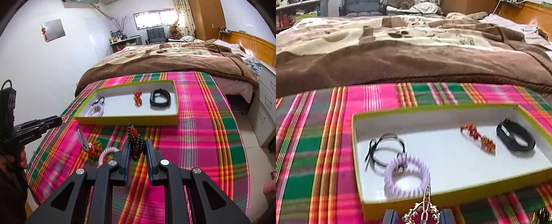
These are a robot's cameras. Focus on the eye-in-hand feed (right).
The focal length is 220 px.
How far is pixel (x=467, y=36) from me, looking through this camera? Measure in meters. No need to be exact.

1.20 meters

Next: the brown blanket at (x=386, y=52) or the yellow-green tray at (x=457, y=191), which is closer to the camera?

the yellow-green tray

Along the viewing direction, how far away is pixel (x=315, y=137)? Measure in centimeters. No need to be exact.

30 centimeters

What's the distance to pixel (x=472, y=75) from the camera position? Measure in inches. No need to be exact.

31 inches

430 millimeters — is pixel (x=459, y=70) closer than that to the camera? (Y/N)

N

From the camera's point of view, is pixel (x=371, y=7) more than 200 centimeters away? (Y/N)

Y

